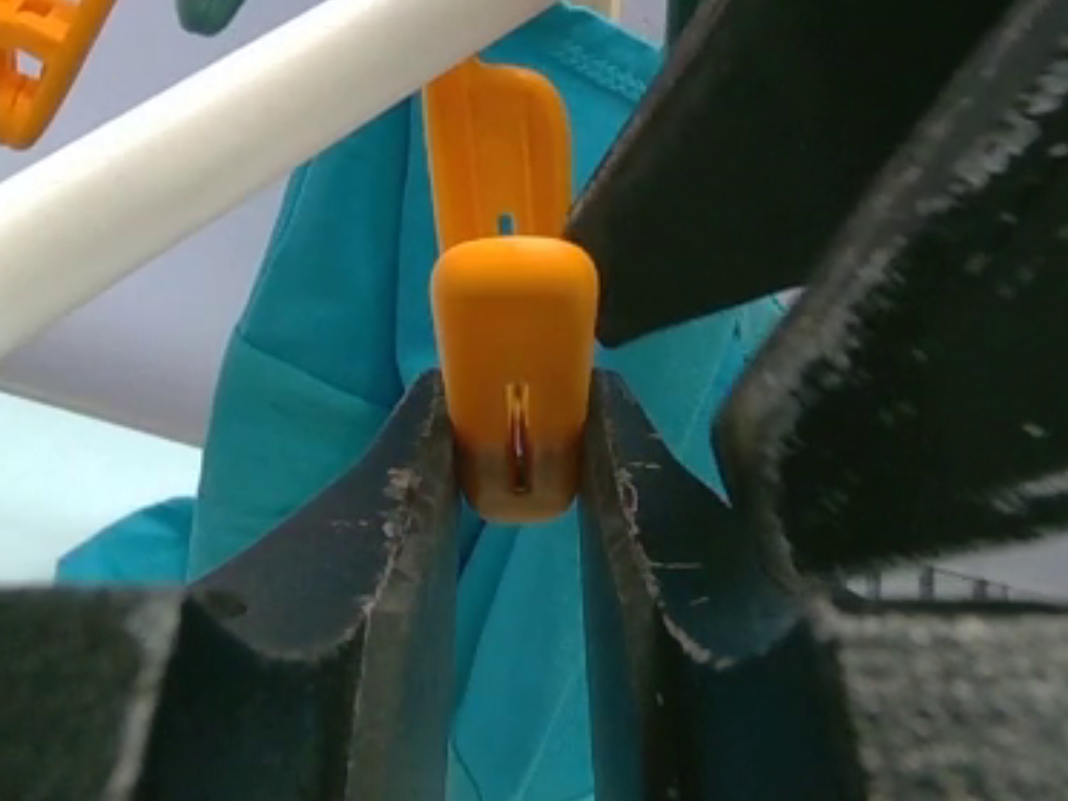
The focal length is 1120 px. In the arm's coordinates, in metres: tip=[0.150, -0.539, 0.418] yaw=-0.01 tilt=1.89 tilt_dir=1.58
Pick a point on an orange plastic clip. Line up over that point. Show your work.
Orange plastic clip: at (515, 331)
Spot straight below the gripper: (516, 378)
Offset right in the picture: about -0.001 m
Offset up in the picture: about -0.020 m, ignoring height (the point only appears above the landing spot because of the viewpoint)
Picture right, in the arm's axes = (cos(yaw), sin(yaw)) = (cos(-0.01), sin(-0.01)) = (1.000, -0.010)
Picture up, in the arm's axes = (-sin(yaw), cos(yaw)) = (0.010, 1.000)
Move = offset right * picture right + offset up * picture up = -0.001 * (1.000, -0.010) + (-0.020) * (0.010, 1.000) = (-0.001, -0.020) m
Target = tip + move = (0.150, -0.539) + (-0.001, -0.020) = (0.149, -0.559) m
Length of the move = sqrt((-0.001)^2 + (-0.020)^2) = 0.02002 m
Already lined up (within 0.02 m)? 0.02002 >= 0.02, so no
